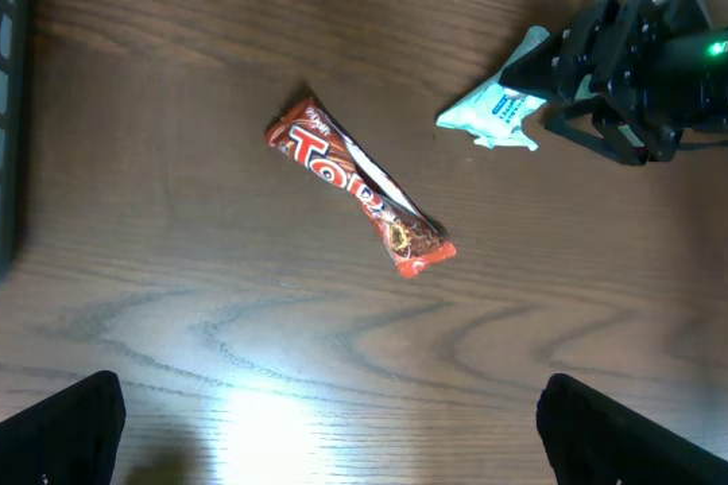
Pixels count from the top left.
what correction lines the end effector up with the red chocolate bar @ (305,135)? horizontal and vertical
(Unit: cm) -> 1.7 to the left, 0.1 up
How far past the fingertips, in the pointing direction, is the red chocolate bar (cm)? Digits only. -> 25.6
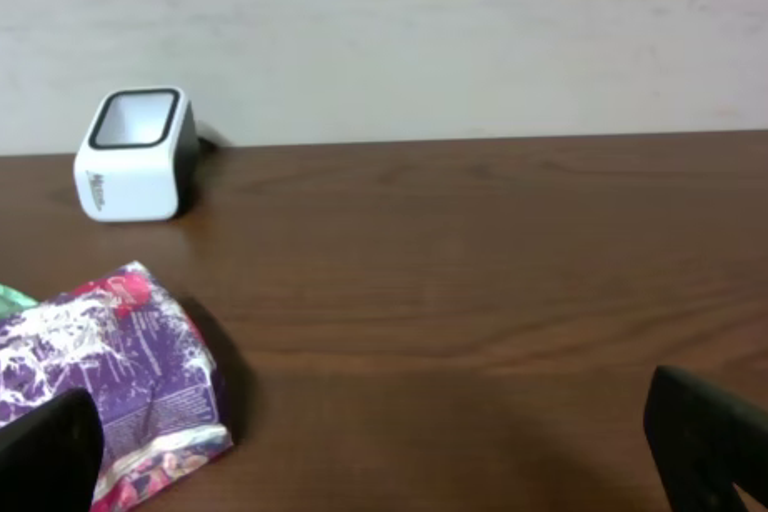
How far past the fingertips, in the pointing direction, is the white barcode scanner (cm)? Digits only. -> 35.1
